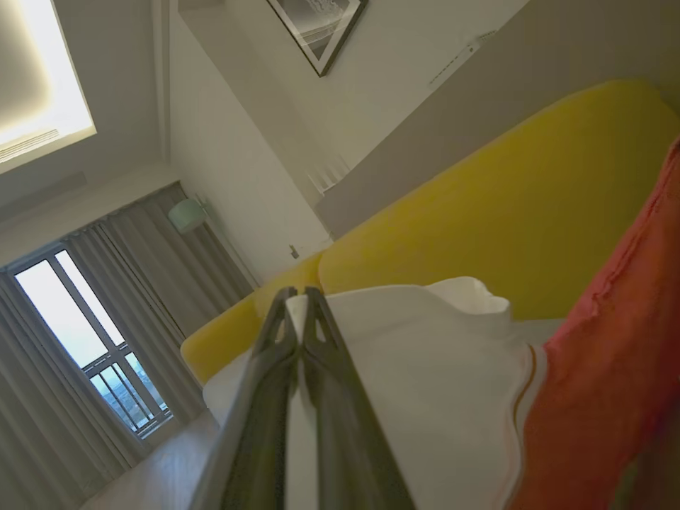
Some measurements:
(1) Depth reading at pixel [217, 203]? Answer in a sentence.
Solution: Pixel [217, 203] sits about 9.4 ft away.
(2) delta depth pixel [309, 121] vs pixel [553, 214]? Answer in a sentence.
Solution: Pixel [309, 121] sits 4.1 ft further back.
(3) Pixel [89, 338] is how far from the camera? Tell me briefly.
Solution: 9.3 ft.
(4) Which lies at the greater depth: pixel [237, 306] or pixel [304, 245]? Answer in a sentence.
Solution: I'd go with pixel [237, 306].
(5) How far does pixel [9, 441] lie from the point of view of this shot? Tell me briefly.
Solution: Approximately 7.5 ft.
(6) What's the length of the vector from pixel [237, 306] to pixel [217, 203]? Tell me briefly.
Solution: Around 3.1 ft, point to point.
